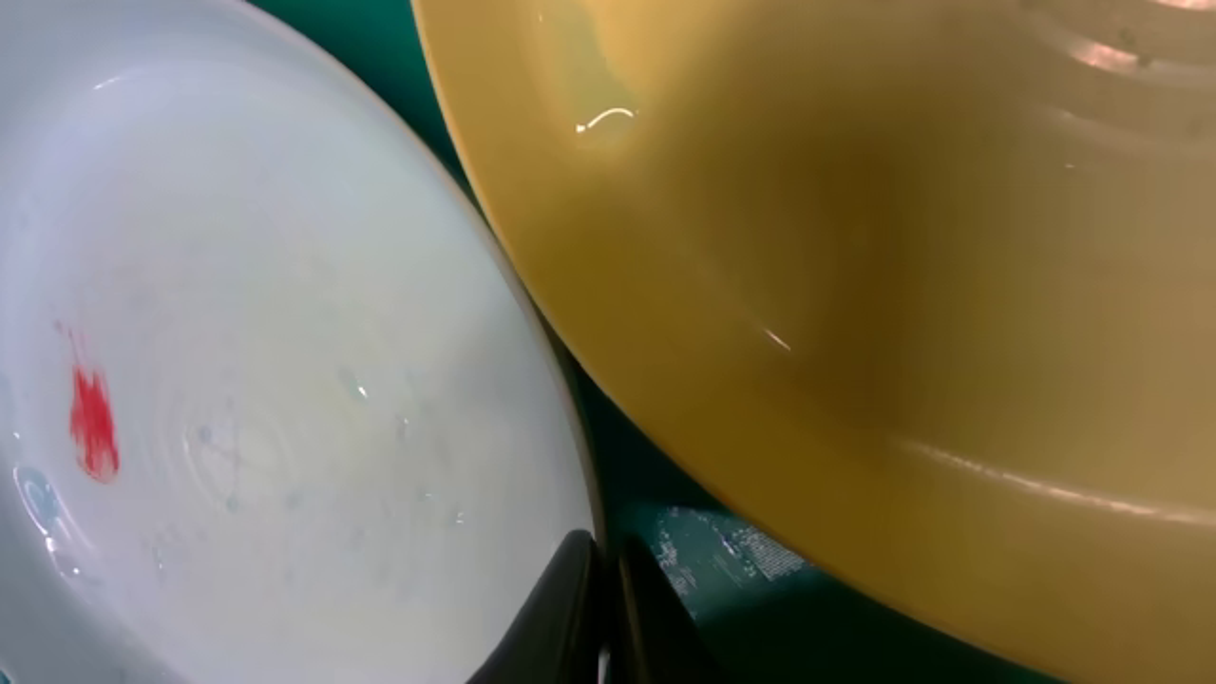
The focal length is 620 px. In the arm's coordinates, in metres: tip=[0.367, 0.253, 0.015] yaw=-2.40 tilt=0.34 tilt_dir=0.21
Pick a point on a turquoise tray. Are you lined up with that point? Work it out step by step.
Turquoise tray: at (724, 551)
Going straight down, the gripper lands at: (630, 511)
Gap right in the picture ≈ 0.018 m
Gap up in the picture ≈ -0.006 m
Picture right, in the arm's axes = (cos(yaw), sin(yaw)) = (cos(-2.40), sin(-2.40)) = (-0.737, -0.675)
Picture up, in the arm's axes = (-sin(yaw), cos(yaw)) = (0.675, -0.737)
Move = gap right · picture right + gap up · picture up = 0.018 · (-0.737, -0.675) + (-0.006) · (0.675, -0.737) = (-0.017, -0.008) m
Target = tip + move = (0.367, 0.253) + (-0.017, -0.008) = (0.350, 0.245) m
Distance to move = √((-0.017)² + (-0.008)²) = 0.019 m
Lined up (within 0.02 m)? 0.019 < 0.02, so yes
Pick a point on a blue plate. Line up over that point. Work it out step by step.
Blue plate: at (284, 382)
Going straight down, the gripper lands at: (630, 511)
Gap right in the picture ≈ -0.074 m
Gap up in the picture ≈ 0.017 m
Picture right, in the arm's axes = (cos(yaw), sin(yaw)) = (cos(-2.40), sin(-2.40)) = (-0.737, -0.675)
Picture up, in the arm's axes = (-sin(yaw), cos(yaw)) = (0.675, -0.737)
Move = gap right · picture right + gap up · picture up = -0.074 · (-0.737, -0.675) + 0.017 · (0.675, -0.737) = (0.066, 0.037) m
Target = tip + move = (0.367, 0.253) + (0.066, 0.037) = (0.433, 0.290) m
Distance to move = √(0.066² + 0.037²) = 0.076 m
Lined up before moving (within 0.02 m)? 0.076 ≥ 0.02, so no
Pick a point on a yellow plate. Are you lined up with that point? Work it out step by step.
Yellow plate: at (854, 285)
Going straight down, the gripper lands at: (630, 511)
Gap right in the picture ≈ 0.034 m
Gap up in the picture ≈ 0.043 m
Picture right, in the arm's axes = (cos(yaw), sin(yaw)) = (cos(-2.40), sin(-2.40)) = (-0.737, -0.675)
Picture up, in the arm's axes = (-sin(yaw), cos(yaw)) = (0.675, -0.737)
Move = gap right · picture right + gap up · picture up = 0.034 · (-0.737, -0.675) + 0.043 · (0.675, -0.737) = (0.004, -0.055) m
Target = tip + move = (0.367, 0.253) + (0.004, -0.055) = (0.371, 0.198) m
Distance to move = √(0.004² + (-0.055)²) = 0.055 m
Lined up (within 0.02 m)? 0.055 ≥ 0.02, so no
